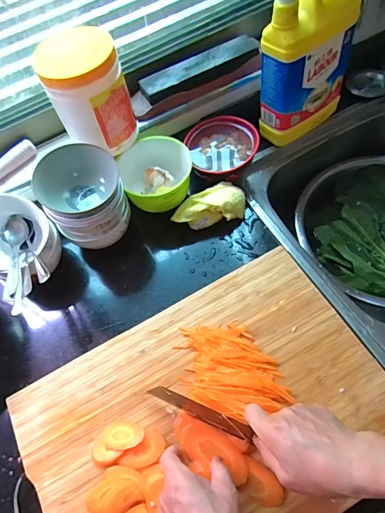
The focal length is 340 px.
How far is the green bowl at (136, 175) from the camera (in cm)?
56.0
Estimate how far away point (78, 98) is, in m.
0.435
